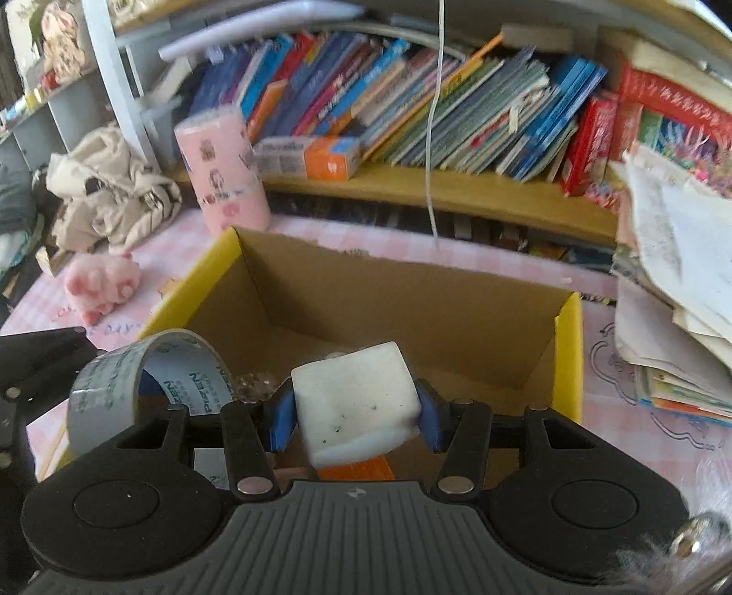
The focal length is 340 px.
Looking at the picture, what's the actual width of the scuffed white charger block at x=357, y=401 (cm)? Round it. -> approx. 5 centimetres
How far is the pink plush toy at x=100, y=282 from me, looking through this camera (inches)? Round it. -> approx. 13 inches
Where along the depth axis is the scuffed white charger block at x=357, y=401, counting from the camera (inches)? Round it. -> approx. 5 inches
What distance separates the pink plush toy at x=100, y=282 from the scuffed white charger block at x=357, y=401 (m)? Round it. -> approx. 0.37 metres
